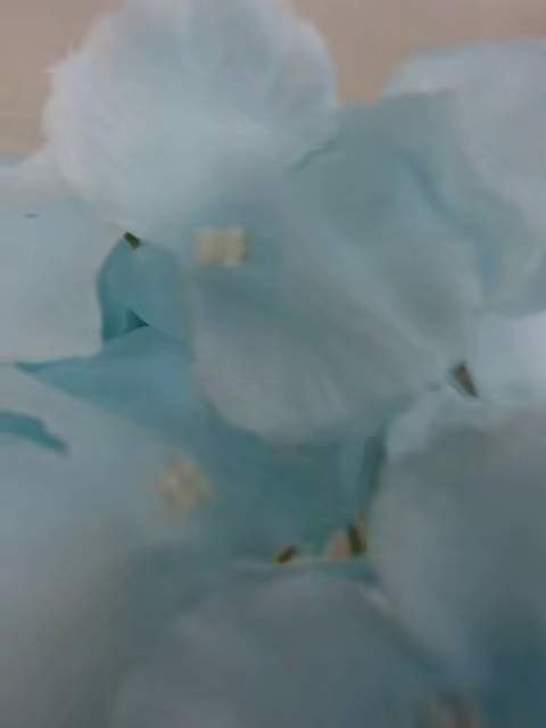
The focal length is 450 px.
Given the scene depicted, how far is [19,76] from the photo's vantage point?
9.2 cm

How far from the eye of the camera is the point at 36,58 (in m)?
0.09

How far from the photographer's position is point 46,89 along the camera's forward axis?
0.306ft

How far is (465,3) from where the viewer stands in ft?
0.35

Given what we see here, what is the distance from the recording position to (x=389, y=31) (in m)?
0.11

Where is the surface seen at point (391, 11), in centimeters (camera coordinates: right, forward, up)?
(2.9, 10.5, 8.4)

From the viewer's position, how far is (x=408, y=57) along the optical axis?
4.25 inches

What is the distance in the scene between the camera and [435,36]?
0.11 metres

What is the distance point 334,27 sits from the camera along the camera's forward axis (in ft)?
0.34

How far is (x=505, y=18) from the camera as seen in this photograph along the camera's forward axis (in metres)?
0.11
